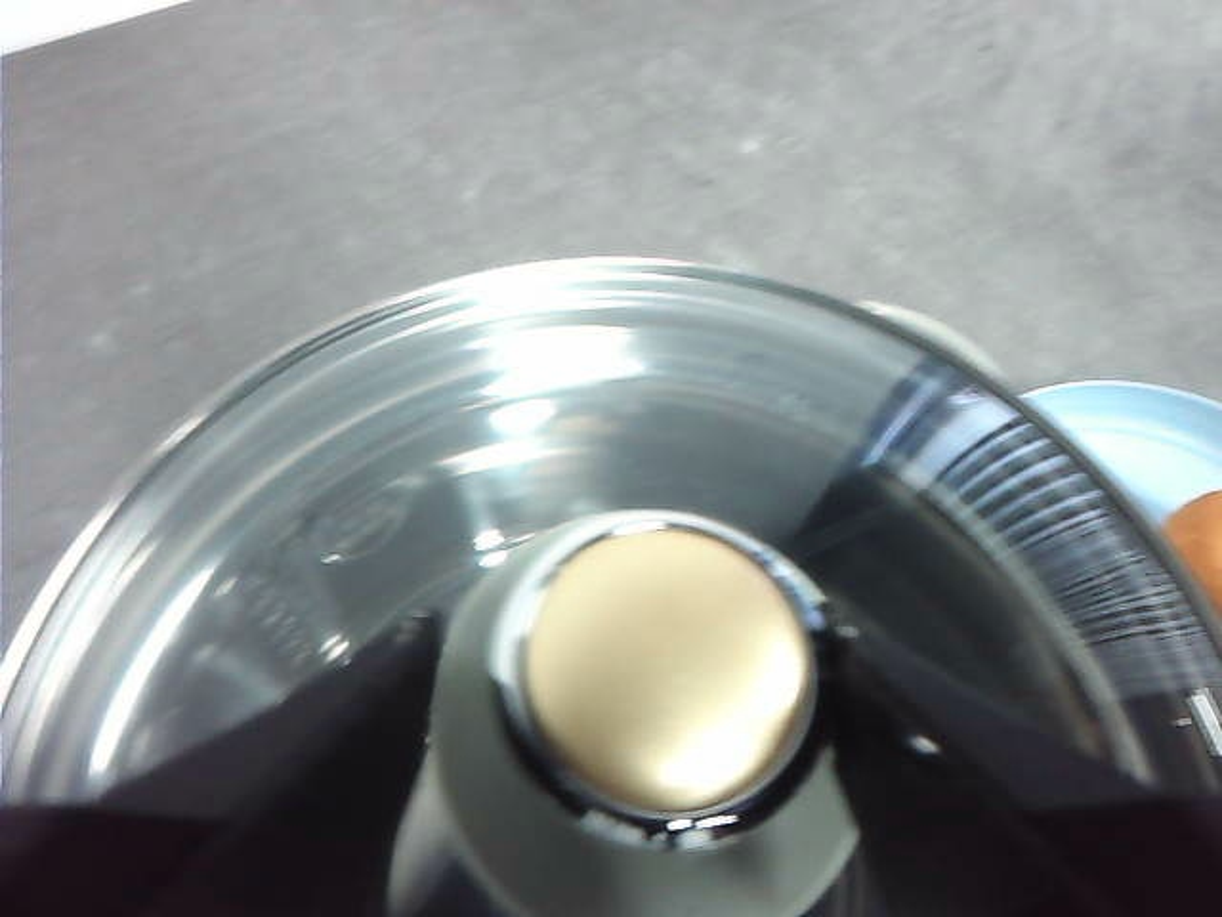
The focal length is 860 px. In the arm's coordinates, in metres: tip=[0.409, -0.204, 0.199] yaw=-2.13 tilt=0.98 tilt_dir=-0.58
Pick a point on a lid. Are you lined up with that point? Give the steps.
Lid: pixel (358, 507)
Going straight down, the gripper lands at: (624, 634)
Gap right in the image ≈ -0.063 m
Gap up in the image ≈ 0.057 m
Image right, in the arm's axes = (cos(yaw), sin(yaw)) = (cos(-2.13), sin(-2.13)) = (-0.531, -0.848)
Image up, in the arm's axes = (-sin(yaw), cos(yaw)) = (0.848, -0.531)
Move = gap right × image right + gap up × image up = -0.063 × (-0.531, -0.848) + 0.057 × (0.848, -0.531) = (0.082, 0.023) m
Goal = tip + move = (0.409, -0.204) + (0.082, 0.023) = (0.491, -0.181) m
Length of the move = √(0.082² + 0.023²) = 0.085 m
Lined up (within 0.02 m)? 0.085 ≥ 0.02, so no
